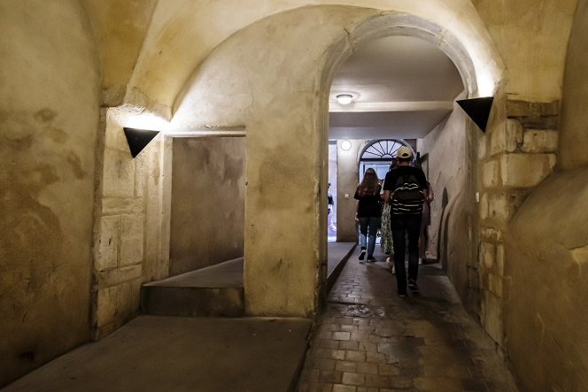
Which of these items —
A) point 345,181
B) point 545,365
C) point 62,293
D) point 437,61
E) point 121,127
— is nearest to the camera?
point 545,365

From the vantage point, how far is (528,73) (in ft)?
8.01

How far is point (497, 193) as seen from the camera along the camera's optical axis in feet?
8.71

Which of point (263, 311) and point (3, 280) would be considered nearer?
point (3, 280)

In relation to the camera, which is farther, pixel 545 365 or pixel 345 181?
pixel 345 181

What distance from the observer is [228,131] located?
3.76 meters

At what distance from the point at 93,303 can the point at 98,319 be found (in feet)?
0.54

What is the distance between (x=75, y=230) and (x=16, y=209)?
521mm

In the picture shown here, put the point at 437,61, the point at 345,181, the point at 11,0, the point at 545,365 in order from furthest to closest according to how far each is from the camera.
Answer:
the point at 345,181
the point at 437,61
the point at 11,0
the point at 545,365

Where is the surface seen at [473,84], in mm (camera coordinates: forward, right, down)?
(3341, 1968, -1213)

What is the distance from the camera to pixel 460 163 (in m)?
5.09

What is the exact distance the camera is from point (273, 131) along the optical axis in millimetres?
3632

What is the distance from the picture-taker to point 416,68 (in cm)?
489

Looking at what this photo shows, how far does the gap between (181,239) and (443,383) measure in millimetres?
3597

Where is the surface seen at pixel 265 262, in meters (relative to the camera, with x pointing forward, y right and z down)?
(3.60, -0.29, 0.73)

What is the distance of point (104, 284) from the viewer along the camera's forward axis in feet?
10.6

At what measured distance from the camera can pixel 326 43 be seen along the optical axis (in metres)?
3.56

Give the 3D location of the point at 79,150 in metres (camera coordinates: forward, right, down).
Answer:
(3.00, -1.84, -0.39)

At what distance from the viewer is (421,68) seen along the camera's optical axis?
488cm

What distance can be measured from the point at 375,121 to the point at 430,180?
6.35 ft

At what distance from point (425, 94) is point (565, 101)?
384 cm

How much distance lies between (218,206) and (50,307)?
2992 mm
